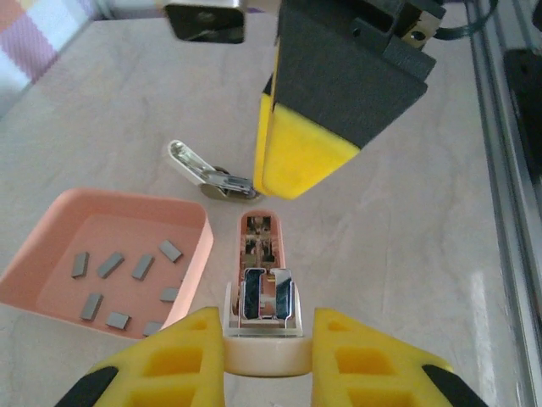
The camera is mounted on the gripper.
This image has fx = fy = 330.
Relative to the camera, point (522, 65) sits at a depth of 0.402m.
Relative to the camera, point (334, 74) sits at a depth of 0.115m.
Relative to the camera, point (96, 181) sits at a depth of 0.422m.
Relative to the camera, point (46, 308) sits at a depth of 0.328m.
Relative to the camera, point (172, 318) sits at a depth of 0.268m.
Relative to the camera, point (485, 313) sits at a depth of 0.262m.
